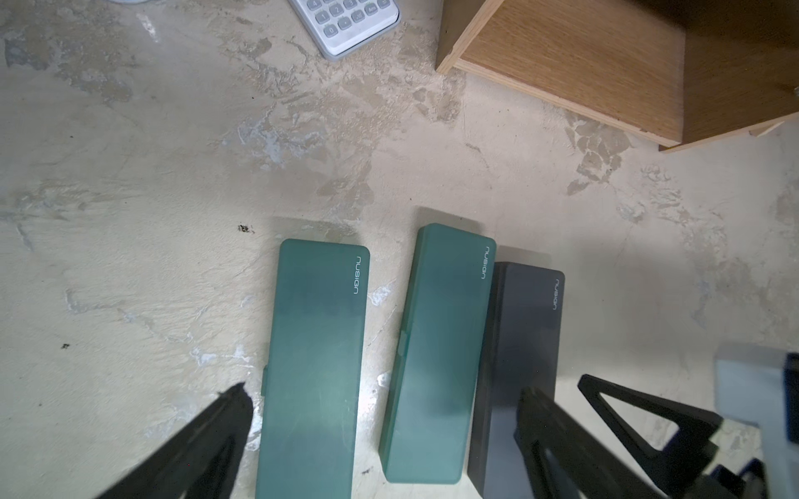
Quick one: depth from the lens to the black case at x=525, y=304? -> 25.4 centimeters
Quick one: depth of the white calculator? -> 22.7 centimeters
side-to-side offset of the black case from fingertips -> right: 12.6 centimeters
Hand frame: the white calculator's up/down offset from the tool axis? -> up: 13.4 centimeters
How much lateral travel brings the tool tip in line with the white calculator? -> left: 3.6 centimeters
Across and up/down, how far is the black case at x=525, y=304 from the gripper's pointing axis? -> right: 12.6 centimeters; down: 7.4 centimeters
